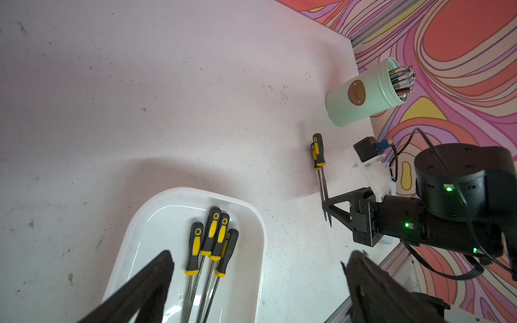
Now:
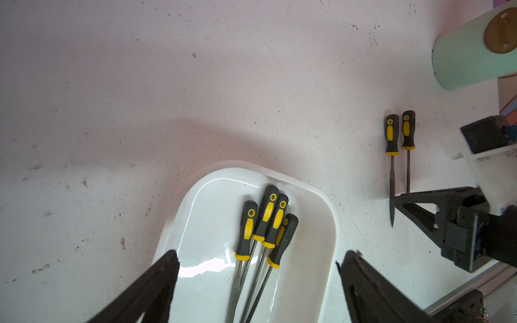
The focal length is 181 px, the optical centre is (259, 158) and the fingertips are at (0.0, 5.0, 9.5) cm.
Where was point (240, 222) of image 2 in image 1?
[189, 241]
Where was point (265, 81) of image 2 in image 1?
[205, 126]
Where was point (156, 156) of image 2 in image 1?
[108, 193]
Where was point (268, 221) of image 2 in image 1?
[213, 236]
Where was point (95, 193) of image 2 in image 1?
[42, 233]
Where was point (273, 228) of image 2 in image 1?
[218, 243]
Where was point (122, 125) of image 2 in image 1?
[75, 168]
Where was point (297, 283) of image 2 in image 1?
[241, 287]
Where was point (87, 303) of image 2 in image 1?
out of view
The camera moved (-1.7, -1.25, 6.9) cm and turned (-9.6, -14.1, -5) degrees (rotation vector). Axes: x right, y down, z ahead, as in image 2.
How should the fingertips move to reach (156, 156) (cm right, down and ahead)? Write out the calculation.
Match in image 1: (108, 193)
Lens distortion: small
Without the rotation = (108, 193) rotated by (9.6, 14.1, 5) degrees = (172, 150)
Disparity in x = 172 - 156 = 16 px
Pixels from centre = 172 - 259 = -87 px
Depth = (focal length * move right - pixels from centre * move ahead) / disparity = (181 * (-1.7) - (-87) * 6.9) / 16 = (-307.7 - (-600.3)) / 16 = 292.6 / 16 = 18.3 cm
Right of the camera = (x - centre x) * depth / focal length = (156 - 259) * 18.3 / 181 = -10.4 cm
Down from the camera = (y - centre y) * depth / focal length = (156 - 158) * 18.3 / 181 = -0.2 cm
From the fingertips = (right, down, depth) - fingertips = (-10.4, -0.2, 18.3) - (0.0, 5.0, 9.5) = (-10.4, -5.2, 8.8) cm
If I closed now, would that point be between the fingertips? no
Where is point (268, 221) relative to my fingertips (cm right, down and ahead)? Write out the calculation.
Match in image 1: (213, 236)
Lens distortion: small
Without the rotation = (213, 236) rotated by (9.6, 14.1, 5) degrees = (255, 198)
Disparity in y = 198 - 221 = -23 px
Pixels from centre = 198 - 158 = 40 px
Depth = (focal length * move down - pixels from centre * move ahead) / disparity = (181 * (-1.25) - 40 * 6.9) / (-23) = (-226.25 - 276) / (-23) = -502.25 / (-23) = 21.8 cm
Right of the camera: about 1.1 cm
Down from the camera: about 7.0 cm
From the fingertips = (right, down, depth) - fingertips = (1.1, 7.0, 21.8) - (0.0, 5.0, 9.5) = (1.1, 2.0, 12.3) cm
If I closed now, would that point be between the fingertips? no
